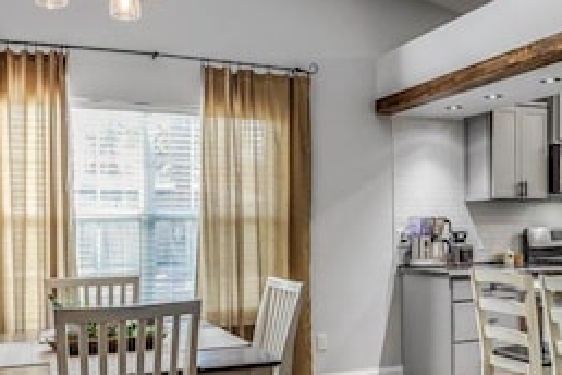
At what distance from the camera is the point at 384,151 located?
535 cm

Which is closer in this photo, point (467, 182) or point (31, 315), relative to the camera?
point (31, 315)

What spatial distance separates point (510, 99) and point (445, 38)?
0.67 metres

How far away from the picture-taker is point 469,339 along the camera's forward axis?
4.81 metres

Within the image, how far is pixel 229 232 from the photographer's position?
4746mm

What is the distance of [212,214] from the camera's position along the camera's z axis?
4.70 meters

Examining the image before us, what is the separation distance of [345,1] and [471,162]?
1.63 m

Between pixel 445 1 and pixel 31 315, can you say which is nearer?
pixel 31 315

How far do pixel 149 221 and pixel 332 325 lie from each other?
1597 mm

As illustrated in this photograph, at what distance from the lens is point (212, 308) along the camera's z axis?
4.63 metres

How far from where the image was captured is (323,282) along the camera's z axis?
5084 mm

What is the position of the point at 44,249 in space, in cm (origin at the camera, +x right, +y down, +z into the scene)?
(-149, 40, 427)

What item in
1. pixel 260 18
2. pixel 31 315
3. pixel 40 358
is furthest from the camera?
pixel 260 18

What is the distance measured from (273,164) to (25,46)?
5.93 ft

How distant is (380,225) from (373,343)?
3.04 feet

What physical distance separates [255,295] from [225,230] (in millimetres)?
516

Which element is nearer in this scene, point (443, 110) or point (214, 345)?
point (214, 345)

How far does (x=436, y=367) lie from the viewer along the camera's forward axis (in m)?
4.83

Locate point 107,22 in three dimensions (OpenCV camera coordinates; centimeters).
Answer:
(-115, -108, 462)

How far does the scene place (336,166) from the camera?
17.0 feet

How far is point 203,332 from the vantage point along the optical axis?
2.96 metres

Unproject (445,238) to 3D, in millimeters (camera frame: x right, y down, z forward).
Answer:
(1338, 426, 5434)

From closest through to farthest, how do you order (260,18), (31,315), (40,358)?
(40,358) < (31,315) < (260,18)
